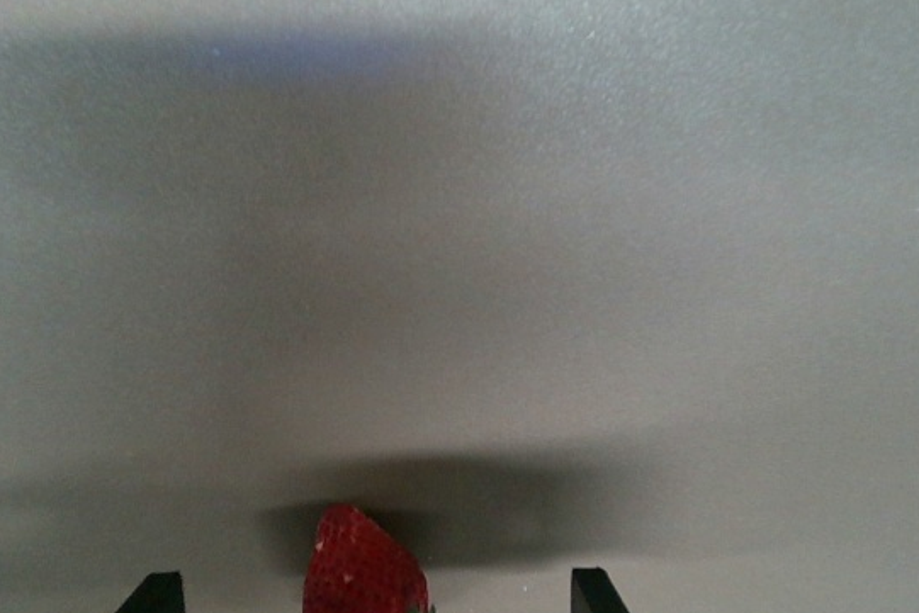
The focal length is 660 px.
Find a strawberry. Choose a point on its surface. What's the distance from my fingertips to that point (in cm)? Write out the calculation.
Where the fingertips would meet: at (378, 581), depth ≈ 16.4 cm
Strawberry: at (371, 612), depth ≈ 15.4 cm
Forward = object depth - fingertip depth = 15.4 - 16.4 = -1.0 cm
Right of the fingertips ≈ -0.1 cm
Down from the fingertips ≈ 0.4 cm
Straight-line distance = √(forward² + right² + down²) = √((-1.0)² + (-0.1)² + 0.4²) = 1.1 cm
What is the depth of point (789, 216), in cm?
13.4
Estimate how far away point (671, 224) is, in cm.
13.4
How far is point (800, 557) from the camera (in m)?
0.168
